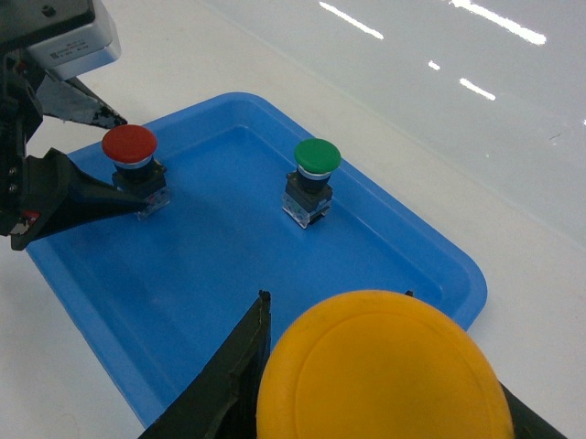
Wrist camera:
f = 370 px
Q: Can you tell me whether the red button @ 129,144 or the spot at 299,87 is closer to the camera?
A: The red button @ 129,144
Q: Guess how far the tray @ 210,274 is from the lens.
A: 29.6 cm
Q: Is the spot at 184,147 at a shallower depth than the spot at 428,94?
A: Yes
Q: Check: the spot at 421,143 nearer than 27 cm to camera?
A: No
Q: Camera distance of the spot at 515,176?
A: 41.6 cm
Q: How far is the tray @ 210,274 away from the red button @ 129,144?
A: 11.6 cm
